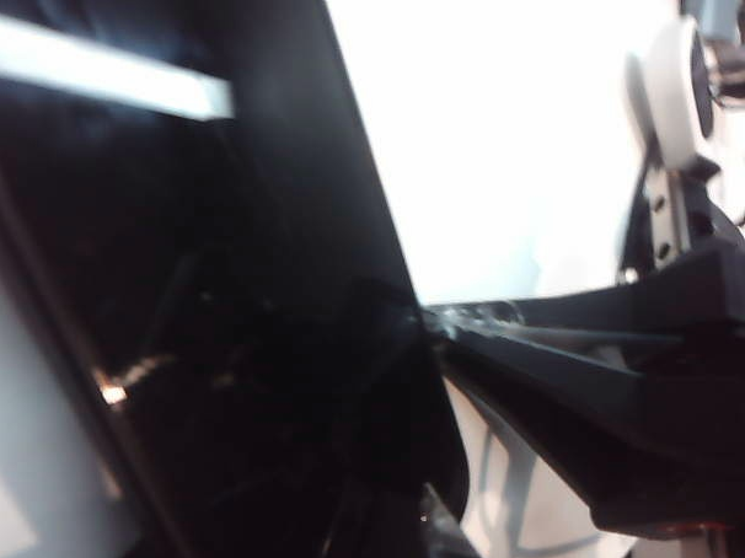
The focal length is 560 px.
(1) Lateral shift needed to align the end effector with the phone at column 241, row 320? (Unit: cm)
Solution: 1.4 cm to the left
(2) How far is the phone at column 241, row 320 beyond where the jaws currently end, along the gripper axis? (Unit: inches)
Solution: 1.0 in
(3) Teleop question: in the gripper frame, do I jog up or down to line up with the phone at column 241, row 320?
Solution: up
